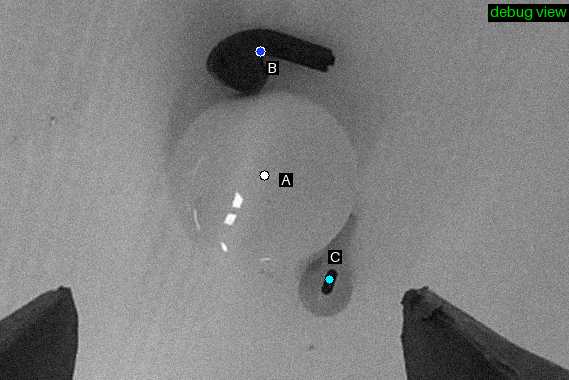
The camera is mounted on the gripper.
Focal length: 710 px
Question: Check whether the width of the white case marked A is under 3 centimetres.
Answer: No

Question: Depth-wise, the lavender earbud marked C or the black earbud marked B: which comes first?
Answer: The black earbud

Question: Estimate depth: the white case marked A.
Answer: About 18.3 centimetres

